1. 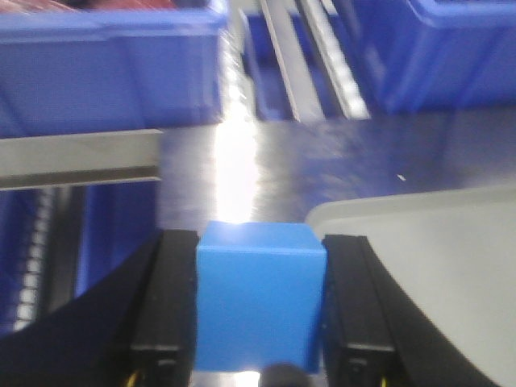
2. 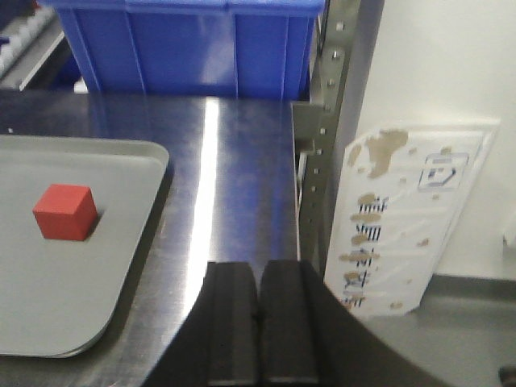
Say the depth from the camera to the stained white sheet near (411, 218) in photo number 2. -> ~978 mm.
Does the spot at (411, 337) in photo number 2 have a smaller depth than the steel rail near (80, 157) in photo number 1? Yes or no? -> No.
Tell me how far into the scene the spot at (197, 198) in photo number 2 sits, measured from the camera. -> ~405 mm.
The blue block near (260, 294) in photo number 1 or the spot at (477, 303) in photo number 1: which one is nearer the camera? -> The blue block near (260, 294) in photo number 1.
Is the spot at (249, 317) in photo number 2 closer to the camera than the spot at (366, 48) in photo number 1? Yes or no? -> Yes.
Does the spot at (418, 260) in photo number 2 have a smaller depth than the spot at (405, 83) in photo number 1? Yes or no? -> No.
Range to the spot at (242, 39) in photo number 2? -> ~526 mm.
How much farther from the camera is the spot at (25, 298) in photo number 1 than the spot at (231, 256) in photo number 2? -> 416 mm.
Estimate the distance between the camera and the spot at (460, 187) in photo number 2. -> ~930 mm.
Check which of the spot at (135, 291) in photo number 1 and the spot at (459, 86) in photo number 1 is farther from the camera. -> The spot at (459, 86) in photo number 1.
